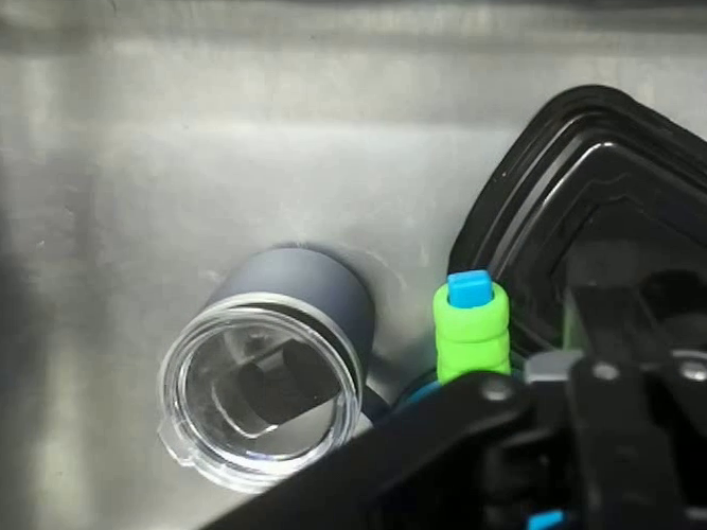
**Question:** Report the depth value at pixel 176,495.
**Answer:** roughly 502 mm

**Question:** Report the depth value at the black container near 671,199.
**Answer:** roughly 361 mm

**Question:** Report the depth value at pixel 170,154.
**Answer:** roughly 444 mm

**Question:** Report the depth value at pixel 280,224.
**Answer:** roughly 449 mm

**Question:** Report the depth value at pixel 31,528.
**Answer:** roughly 487 mm

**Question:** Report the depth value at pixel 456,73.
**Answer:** roughly 411 mm

